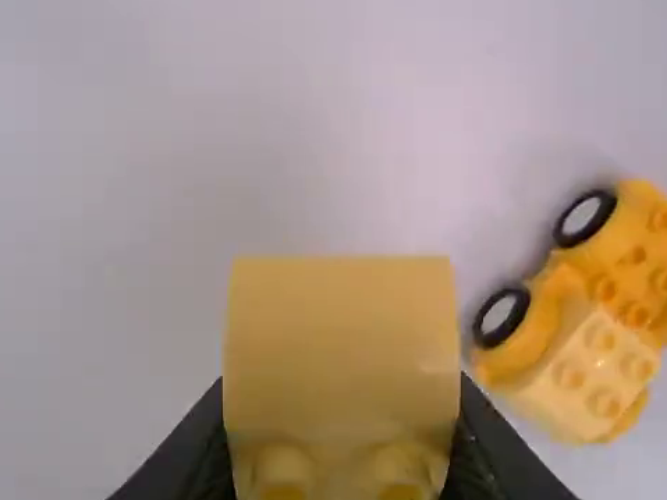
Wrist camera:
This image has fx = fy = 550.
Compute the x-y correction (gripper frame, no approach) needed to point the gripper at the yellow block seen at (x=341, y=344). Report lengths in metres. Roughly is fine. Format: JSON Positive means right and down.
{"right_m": 0.00, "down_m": -0.02}

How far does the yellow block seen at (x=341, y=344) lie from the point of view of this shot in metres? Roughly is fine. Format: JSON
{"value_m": 0.07}

